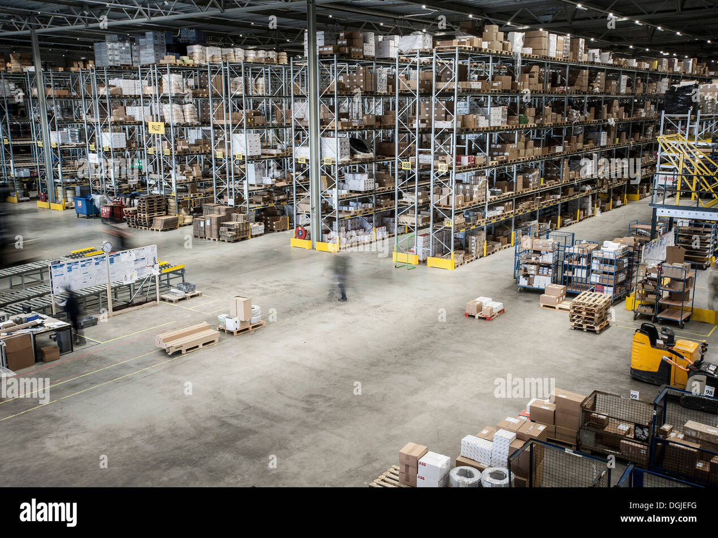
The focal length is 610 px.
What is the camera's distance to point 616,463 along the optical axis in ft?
25.5

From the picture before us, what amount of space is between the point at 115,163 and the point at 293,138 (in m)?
8.86

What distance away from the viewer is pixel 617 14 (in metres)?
20.6

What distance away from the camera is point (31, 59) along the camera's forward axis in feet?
97.4

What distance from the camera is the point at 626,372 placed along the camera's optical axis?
10.1 meters

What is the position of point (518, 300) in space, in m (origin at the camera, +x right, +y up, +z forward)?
(3.65, -0.72, 14.06)

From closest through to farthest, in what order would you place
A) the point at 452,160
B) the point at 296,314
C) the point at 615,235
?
the point at 296,314 → the point at 452,160 → the point at 615,235

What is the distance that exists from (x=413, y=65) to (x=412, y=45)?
1.69 metres

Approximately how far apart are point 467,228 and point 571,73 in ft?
34.5

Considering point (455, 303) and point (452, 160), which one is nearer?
point (455, 303)

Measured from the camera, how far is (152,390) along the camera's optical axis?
9.58 m

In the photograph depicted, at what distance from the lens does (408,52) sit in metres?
16.9

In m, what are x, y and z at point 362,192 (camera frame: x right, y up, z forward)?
(0.11, 2.41, 19.50)

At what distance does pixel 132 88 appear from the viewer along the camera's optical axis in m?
23.7

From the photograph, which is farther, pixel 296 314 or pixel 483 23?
pixel 483 23

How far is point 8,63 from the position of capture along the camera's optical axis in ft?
95.5

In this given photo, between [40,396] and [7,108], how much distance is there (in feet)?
80.3

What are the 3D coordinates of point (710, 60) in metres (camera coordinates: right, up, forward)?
(24.77, 14.69, 43.31)

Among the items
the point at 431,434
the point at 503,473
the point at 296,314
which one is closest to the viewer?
the point at 503,473

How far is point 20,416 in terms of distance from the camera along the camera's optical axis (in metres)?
8.79

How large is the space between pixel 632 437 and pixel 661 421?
419 mm

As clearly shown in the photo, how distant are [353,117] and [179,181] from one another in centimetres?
796
